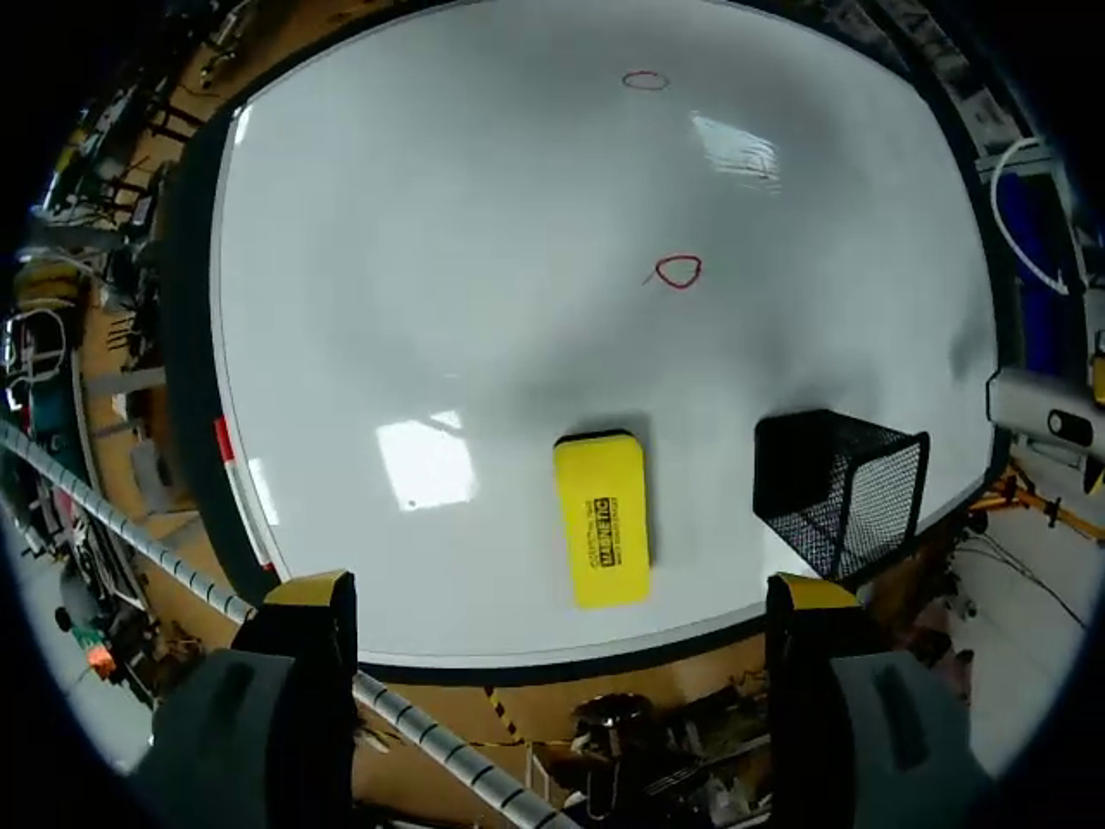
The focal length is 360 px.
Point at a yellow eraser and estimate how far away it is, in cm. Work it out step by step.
Position in the image: (599, 467)
Edge pixels: (564, 524), (647, 515)
Size in pixels = sqrt((647 - 564)^2 + (524 - 515)^2) = 83 px
True size: about 4.7 cm
Depth = focal length * true size / size in pixels = 360 * 4.7 / 83 = 20.4 cm
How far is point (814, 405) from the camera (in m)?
0.215
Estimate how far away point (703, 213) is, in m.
0.191
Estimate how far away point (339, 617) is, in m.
0.068
